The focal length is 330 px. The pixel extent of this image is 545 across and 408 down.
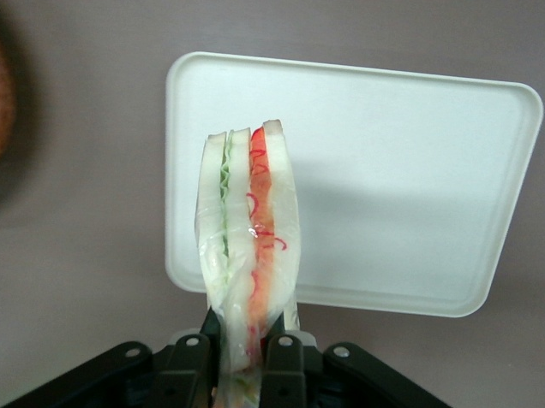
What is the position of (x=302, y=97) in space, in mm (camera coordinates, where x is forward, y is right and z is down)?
(344, 31, -109)

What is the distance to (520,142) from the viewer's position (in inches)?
13.59

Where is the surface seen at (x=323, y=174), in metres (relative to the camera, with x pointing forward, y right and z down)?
(0.363, 0.056, -0.032)

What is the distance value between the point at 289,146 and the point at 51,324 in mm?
385

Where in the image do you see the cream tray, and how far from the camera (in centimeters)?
(399, 170), 35.9 centimeters

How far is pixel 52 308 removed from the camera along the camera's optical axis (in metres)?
0.426

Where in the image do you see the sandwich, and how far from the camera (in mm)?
(249, 247), 139 mm

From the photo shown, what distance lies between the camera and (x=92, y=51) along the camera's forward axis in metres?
0.343

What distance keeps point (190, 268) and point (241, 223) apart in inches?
10.90

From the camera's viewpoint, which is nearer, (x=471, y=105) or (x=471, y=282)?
(x=471, y=105)

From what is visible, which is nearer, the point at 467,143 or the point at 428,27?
the point at 428,27

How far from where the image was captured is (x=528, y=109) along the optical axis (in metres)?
0.337

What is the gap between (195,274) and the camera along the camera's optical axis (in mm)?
400

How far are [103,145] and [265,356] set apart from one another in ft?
1.077

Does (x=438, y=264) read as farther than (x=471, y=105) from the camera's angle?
Yes

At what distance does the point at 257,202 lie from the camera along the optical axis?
0.490 ft

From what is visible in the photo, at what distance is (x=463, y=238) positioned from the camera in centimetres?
37.5

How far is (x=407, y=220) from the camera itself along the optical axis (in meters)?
0.373

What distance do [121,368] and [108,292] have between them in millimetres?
360
